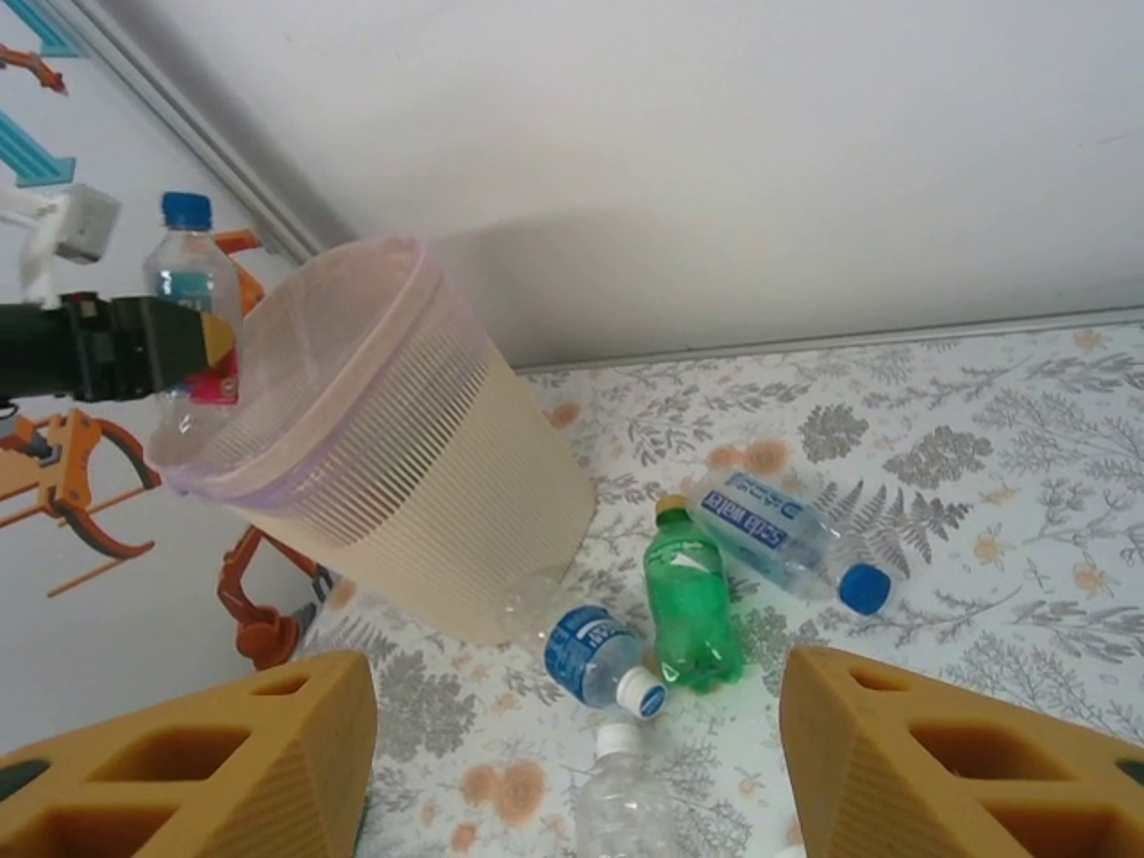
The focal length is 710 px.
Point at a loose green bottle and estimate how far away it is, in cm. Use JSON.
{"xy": [689, 599], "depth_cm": 50.8}
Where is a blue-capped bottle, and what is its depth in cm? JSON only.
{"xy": [782, 533], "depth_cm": 49.8}
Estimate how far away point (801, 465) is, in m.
0.60
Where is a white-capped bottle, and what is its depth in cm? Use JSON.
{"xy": [590, 653], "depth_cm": 51.0}
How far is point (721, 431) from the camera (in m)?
0.67
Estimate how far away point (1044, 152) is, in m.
0.51
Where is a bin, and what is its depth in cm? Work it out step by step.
Location: (412, 483)
Endpoints: (316, 560), (488, 338)
Apparent size = √((488 − 316)² + (560 − 338)²) = 281 px
Real size ≈ 21.6 cm
Depth = focal length × real size ÷ apparent size = 710 × 21.6 ÷ 281 = 54.6 cm
